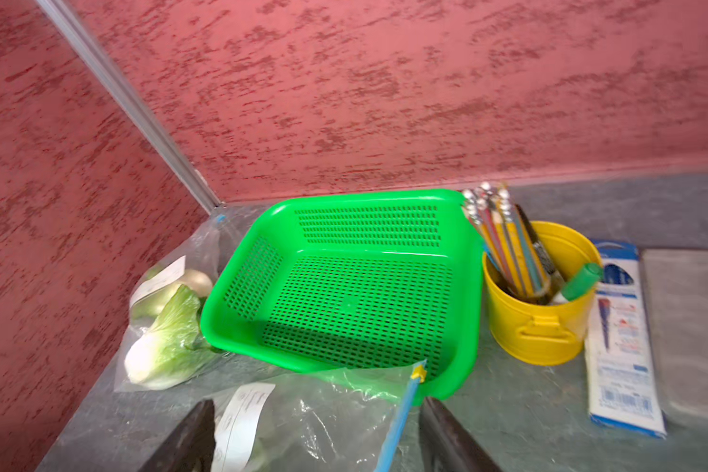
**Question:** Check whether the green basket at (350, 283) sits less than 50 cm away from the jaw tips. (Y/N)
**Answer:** Y

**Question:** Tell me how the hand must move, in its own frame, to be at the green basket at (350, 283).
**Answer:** 6.0 cm right, 20.5 cm down, 37.4 cm forward

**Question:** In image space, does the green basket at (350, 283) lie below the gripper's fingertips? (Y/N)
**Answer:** N

